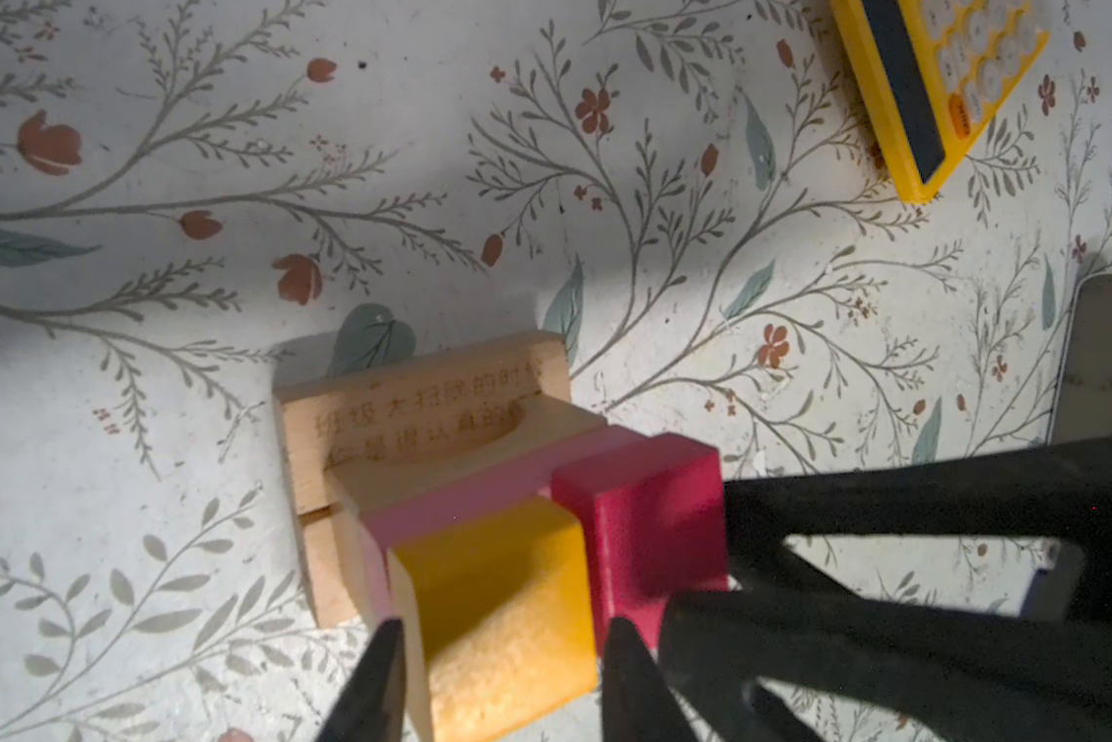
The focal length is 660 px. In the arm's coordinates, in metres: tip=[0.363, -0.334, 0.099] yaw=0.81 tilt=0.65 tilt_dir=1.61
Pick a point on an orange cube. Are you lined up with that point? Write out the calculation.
Orange cube: pixel (487, 580)
Going straight down, the gripper lands at: (467, 631)
Gap right in the image ≈ 0.004 m
Gap up in the image ≈ 0.006 m
Image right, in the arm's axes = (cos(yaw), sin(yaw)) = (cos(0.81), sin(0.81)) = (0.689, 0.724)
Image up, in the arm's axes = (-sin(yaw), cos(yaw)) = (-0.724, 0.689)
Move = gap right × image right + gap up × image up = 0.004 × (0.689, 0.724) + 0.006 × (-0.724, 0.689) = (-0.002, 0.007) m
Target = tip + move = (0.363, -0.334) + (-0.002, 0.007) = (0.361, -0.327) m
Length of the move = √((-0.002)² + 0.007²) = 0.007 m
Lined up (within 0.02 m)? 0.007 < 0.02, so yes
